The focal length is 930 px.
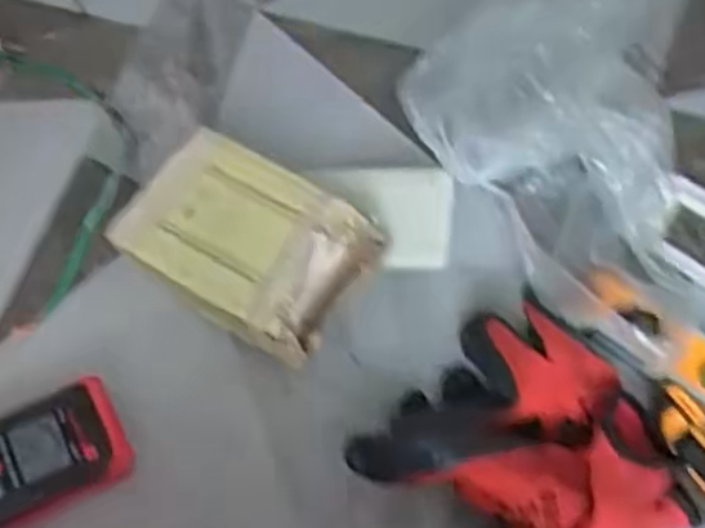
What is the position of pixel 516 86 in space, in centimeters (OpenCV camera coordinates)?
(9.4, -10.2, 52.6)

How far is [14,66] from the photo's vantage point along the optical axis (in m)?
0.666

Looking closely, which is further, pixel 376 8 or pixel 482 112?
pixel 376 8

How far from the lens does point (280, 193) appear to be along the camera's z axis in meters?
0.542

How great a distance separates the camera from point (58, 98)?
26.12 inches

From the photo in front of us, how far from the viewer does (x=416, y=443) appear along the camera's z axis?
19.04 inches

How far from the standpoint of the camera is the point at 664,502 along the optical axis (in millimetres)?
482

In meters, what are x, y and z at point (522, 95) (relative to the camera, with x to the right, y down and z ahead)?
(0.099, -0.098, 0.532)

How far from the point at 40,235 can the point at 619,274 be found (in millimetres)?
374

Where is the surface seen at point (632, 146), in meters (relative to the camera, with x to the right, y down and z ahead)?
(0.178, -0.075, 0.580)

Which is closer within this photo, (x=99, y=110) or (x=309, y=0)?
(x=99, y=110)

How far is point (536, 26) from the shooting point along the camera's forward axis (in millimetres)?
505

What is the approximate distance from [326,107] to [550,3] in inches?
7.44

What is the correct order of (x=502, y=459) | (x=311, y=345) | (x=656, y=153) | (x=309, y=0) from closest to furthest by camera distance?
(x=502, y=459) < (x=311, y=345) < (x=656, y=153) < (x=309, y=0)

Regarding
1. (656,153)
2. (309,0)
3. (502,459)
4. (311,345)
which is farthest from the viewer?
(309,0)

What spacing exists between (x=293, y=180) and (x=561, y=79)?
166 mm

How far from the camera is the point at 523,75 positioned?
52.1 centimetres

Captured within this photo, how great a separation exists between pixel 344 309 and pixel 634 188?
7.97 inches

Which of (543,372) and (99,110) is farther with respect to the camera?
(99,110)

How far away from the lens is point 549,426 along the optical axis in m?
0.517

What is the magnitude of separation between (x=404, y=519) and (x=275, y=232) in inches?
6.85

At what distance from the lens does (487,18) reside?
54.0 cm

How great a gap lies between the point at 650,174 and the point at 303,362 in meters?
0.260
